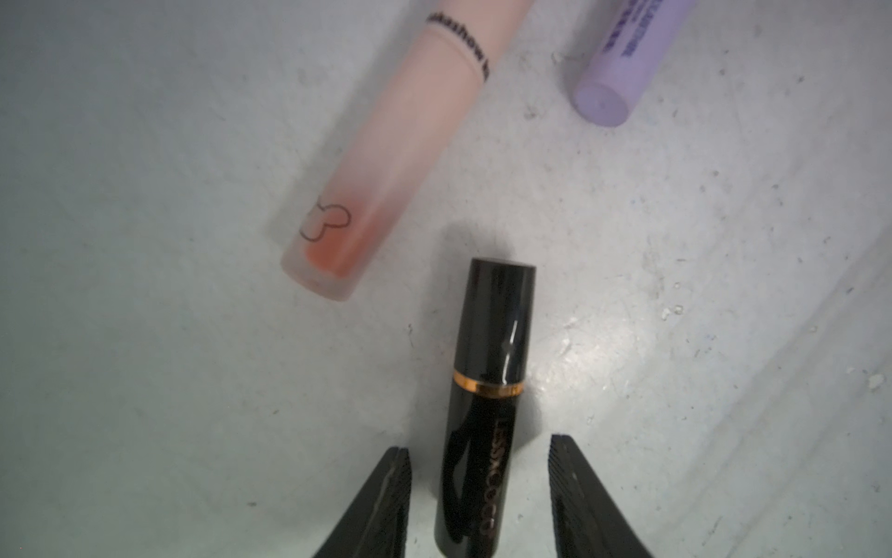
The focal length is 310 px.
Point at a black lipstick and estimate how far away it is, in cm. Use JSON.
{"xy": [488, 367], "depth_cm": 7.7}
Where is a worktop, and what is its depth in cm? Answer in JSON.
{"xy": [145, 363], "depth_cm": 7.9}
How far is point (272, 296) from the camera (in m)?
0.081
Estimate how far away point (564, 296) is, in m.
0.096
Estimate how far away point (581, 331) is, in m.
0.099
